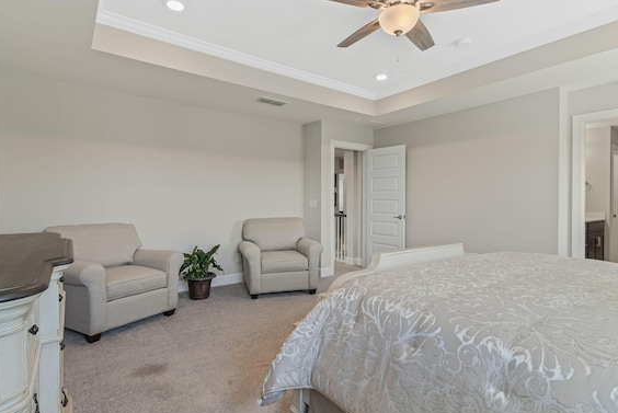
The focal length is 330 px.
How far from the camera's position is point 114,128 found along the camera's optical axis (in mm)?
3732

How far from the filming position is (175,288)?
325 centimetres

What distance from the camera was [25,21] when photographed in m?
2.30

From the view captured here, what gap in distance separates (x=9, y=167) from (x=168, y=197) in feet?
4.83

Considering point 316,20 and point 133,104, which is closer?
point 316,20

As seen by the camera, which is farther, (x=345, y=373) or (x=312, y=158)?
(x=312, y=158)

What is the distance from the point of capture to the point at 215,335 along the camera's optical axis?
2.79 meters

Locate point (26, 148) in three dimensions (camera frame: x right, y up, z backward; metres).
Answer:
(-2.78, 0.57, -3.25)

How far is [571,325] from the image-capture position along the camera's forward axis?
939 mm

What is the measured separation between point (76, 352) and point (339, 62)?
3599 mm

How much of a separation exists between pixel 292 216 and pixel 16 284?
4468mm

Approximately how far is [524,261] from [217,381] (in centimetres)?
210

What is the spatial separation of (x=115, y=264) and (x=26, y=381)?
9.50 feet

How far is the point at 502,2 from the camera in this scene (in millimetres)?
2544

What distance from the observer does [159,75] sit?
10.5ft

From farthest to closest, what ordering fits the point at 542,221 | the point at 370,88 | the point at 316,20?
the point at 370,88, the point at 542,221, the point at 316,20

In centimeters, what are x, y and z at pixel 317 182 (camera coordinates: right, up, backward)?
(13, 37, -502)

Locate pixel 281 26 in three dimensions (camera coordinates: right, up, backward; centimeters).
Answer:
(-24, 156, -289)

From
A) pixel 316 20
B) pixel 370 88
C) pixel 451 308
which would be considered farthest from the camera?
pixel 370 88

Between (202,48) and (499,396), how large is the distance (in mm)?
3439

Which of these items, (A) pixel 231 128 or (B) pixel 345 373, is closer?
(B) pixel 345 373

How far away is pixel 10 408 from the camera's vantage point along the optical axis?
0.67 meters

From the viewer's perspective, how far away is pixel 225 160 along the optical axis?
4511 millimetres
